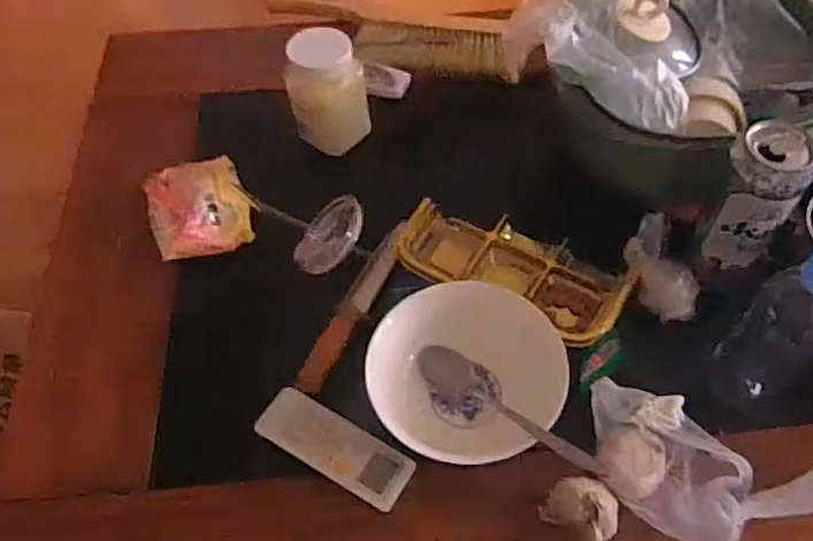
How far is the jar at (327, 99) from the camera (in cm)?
68.1
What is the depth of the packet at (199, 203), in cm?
66.3
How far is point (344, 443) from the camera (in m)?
0.527
